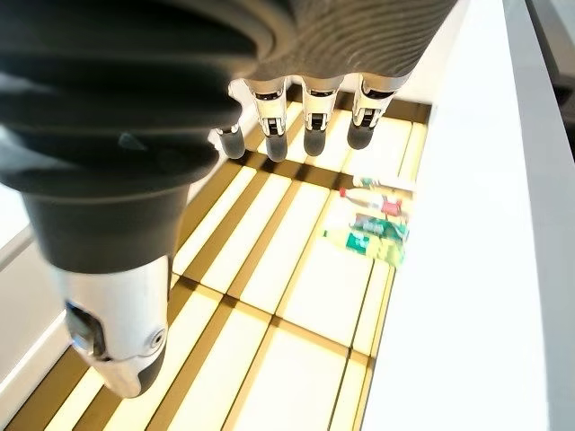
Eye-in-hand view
Q1. Give the range difference of the point at (477, 279) relative to the point at (373, 112). Answer in millimetres.
A1. About 64mm.

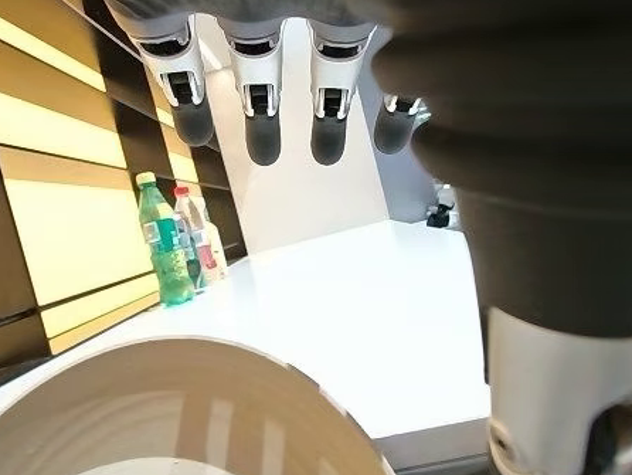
Q2. Give the range difference of the point at (194, 244) relative to the point at (143, 390). Answer in millimetres.
A2. About 726mm.

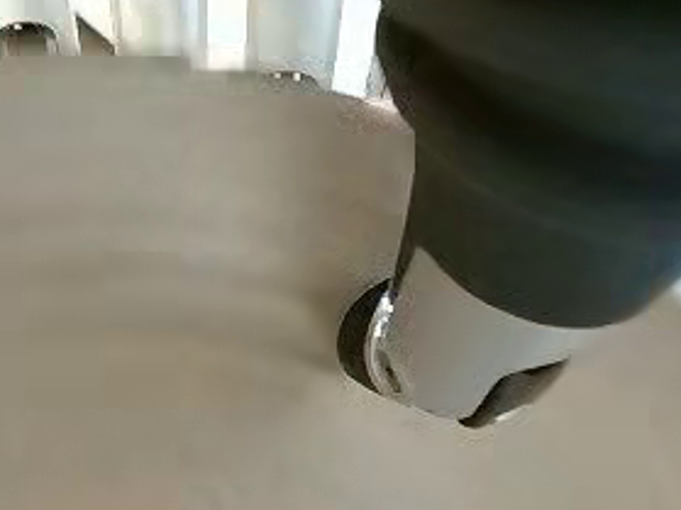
Q3. Give the range difference of the point at (264, 450) relative to the point at (630, 186). Answer in millimetres.
A3. About 59mm.

